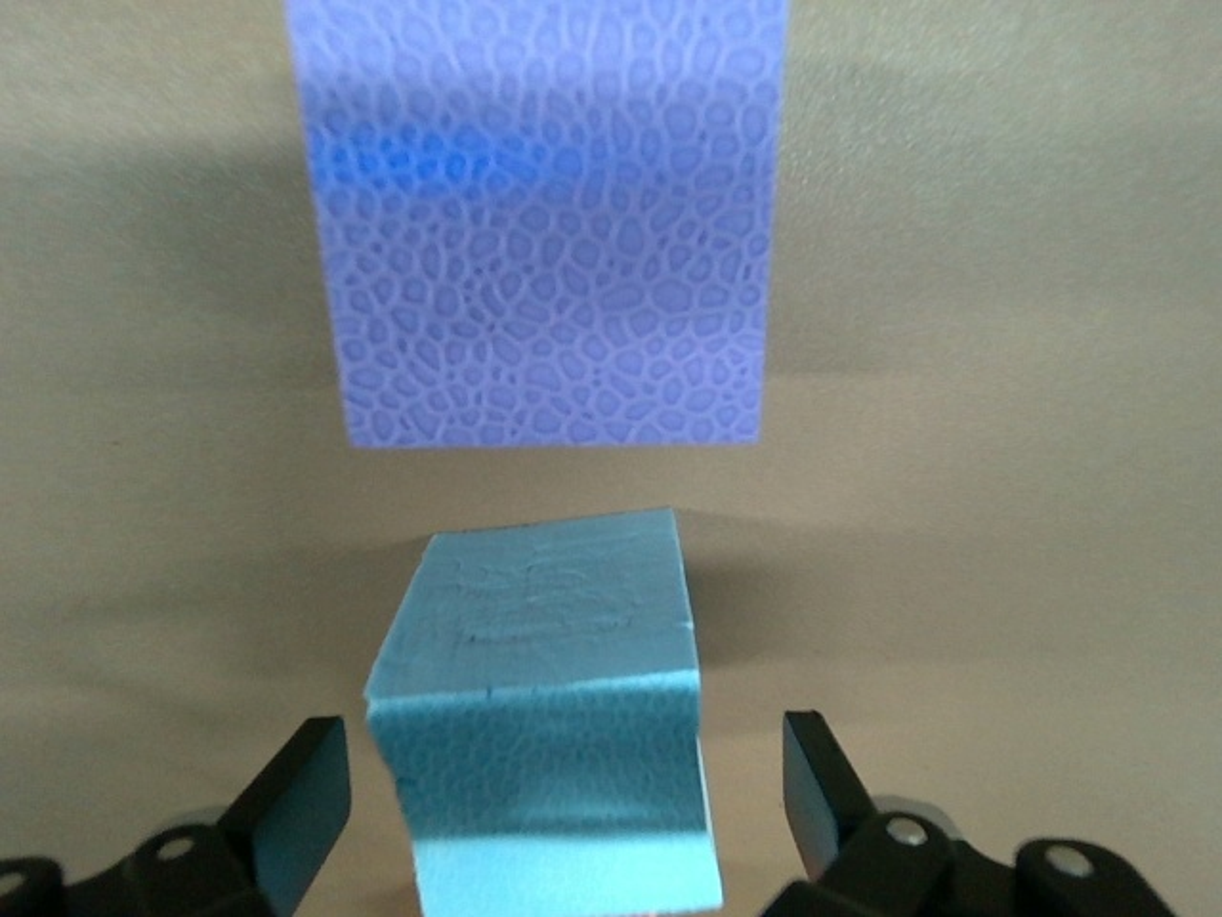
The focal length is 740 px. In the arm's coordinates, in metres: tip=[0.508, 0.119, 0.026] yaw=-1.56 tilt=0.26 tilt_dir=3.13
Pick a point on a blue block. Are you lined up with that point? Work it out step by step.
Blue block: pixel (531, 692)
Going straight down, the gripper lands at: (566, 730)
Offset right in the picture ≈ -0.003 m
Offset up in the picture ≈ 0.035 m
Picture right, in the arm's axes = (cos(yaw), sin(yaw)) = (cos(-1.56), sin(-1.56)) = (0.011, -1.000)
Picture up, in the arm's axes = (-sin(yaw), cos(yaw)) = (1.000, 0.011)
Move = offset right × picture right + offset up × picture up = -0.003 × (0.011, -1.000) + 0.035 × (1.000, 0.011) = (0.035, 0.003) m
Goal = tip + move = (0.508, 0.119) + (0.035, 0.003) = (0.543, 0.122) m
Distance to move = √(0.035² + 0.003²) = 0.035 m
Lined up (within 0.02 m)? 0.035 ≥ 0.02, so no
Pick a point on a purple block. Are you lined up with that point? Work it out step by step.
Purple block: pixel (541, 172)
Going straight down, the gripper lands at: (566, 730)
Offset right in the picture ≈ 0.002 m
Offset up in the picture ≈ 0.115 m
Picture right, in the arm's axes = (cos(yaw), sin(yaw)) = (cos(-1.56), sin(-1.56)) = (0.011, -1.000)
Picture up, in the arm's axes = (-sin(yaw), cos(yaw)) = (1.000, 0.011)
Move = offset right × picture right + offset up × picture up = 0.002 × (0.011, -1.000) + 0.115 × (1.000, 0.011) = (0.115, -0.001) m
Goal = tip + move = (0.508, 0.119) + (0.115, -0.001) = (0.623, 0.118) m
Distance to move = √(0.115² + (-0.001)²) = 0.115 m
Lined up (within 0.02 m)? 0.115 ≥ 0.02, so no
